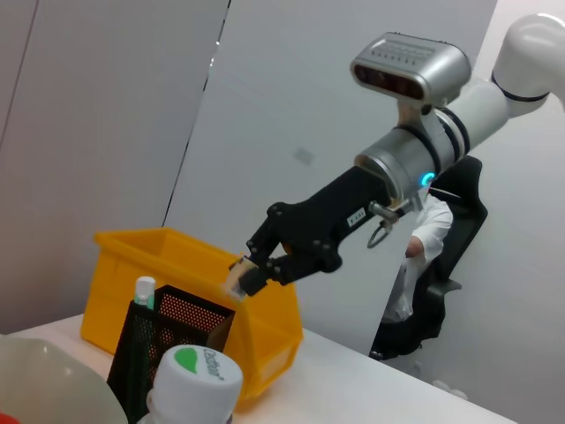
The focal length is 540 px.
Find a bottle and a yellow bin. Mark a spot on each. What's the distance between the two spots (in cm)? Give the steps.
Bottle: at (197, 384), depth: about 19.0 cm
Yellow bin: at (266, 333), depth: about 62.6 cm
Offset across the image: about 8.1 cm
Depth offset = 62.6 - 19.0 = 43.6 cm
Total distance = sqrt(offset across the image^2 + depth offset^2) = sqrt(8.1^2 + 43.6^2) = 44.3 cm
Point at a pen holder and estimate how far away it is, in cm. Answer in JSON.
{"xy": [150, 335], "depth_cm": 42.7}
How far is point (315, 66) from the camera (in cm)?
85.7
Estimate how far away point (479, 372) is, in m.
2.670
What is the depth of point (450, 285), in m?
2.126
